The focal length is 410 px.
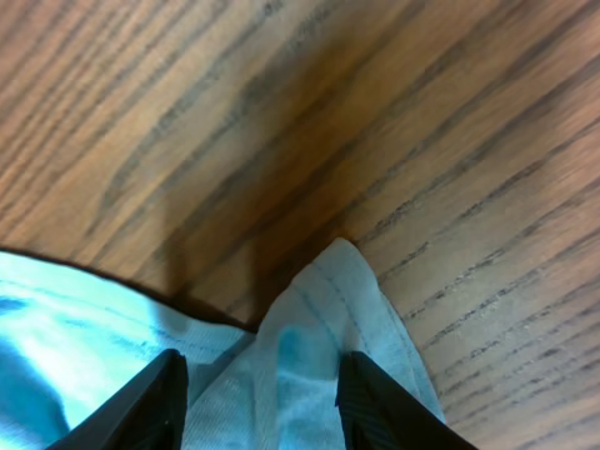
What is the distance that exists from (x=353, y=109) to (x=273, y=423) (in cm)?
7.9

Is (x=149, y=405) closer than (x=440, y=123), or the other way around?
(x=149, y=405)

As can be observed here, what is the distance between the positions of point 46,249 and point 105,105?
0.043 metres

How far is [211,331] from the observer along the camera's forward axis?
0.342 ft

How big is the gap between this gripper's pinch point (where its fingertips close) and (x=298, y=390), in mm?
13

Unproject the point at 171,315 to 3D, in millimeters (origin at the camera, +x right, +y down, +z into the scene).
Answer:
(-33, 24, 103)

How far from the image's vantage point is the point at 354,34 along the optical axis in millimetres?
82

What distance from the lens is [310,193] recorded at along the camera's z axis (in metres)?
0.093

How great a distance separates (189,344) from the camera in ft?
0.346

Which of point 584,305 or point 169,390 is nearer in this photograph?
point 169,390

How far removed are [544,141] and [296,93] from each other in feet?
0.170

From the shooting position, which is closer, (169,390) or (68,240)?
(169,390)

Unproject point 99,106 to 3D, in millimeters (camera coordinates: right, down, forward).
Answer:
(-46, -27, 88)

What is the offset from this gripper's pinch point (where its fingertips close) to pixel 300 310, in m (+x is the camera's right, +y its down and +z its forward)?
(0.009, -0.014, 0.004)

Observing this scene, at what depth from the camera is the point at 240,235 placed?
9.7 cm

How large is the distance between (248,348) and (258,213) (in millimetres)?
37

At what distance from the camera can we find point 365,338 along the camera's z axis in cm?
10.0

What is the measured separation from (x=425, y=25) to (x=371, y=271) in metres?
0.054

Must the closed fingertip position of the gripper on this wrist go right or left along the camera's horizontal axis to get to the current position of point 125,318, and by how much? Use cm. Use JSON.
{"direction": "left", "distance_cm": 3.7}

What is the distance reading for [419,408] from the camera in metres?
0.067

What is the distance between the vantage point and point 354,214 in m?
0.094

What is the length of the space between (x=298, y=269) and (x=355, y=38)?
0.173 feet

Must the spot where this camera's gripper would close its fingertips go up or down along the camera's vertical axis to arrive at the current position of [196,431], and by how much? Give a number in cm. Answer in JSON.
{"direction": "down", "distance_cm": 2.0}

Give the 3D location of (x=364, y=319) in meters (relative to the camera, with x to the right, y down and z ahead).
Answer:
(0.015, 0.023, 0.099)

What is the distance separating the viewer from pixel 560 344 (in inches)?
4.07
